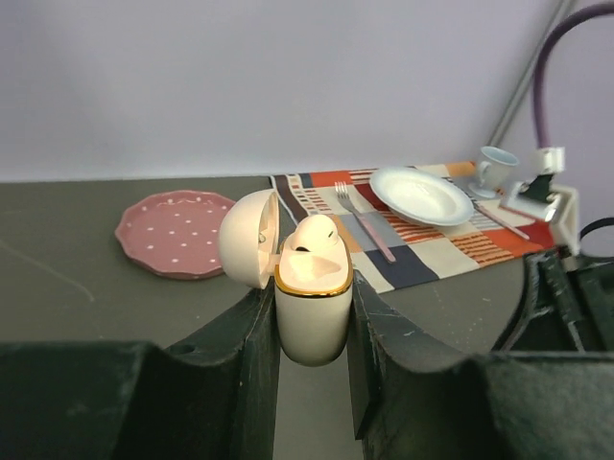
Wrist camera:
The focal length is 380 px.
In camera coordinates, pixel (583, 282) has a depth of 24.4cm.
The offset in depth of pixel (43, 88) relative to pixel (255, 264) is 44.8cm.
A string stretched from pixel (171, 337) to pixel (159, 75) would measure 42.1cm.
Looking at pixel (343, 369) and pixel (159, 75), the camera sits closer to pixel (343, 369).
In this image, the depth of pixel (171, 337) is roughly 42.4cm.
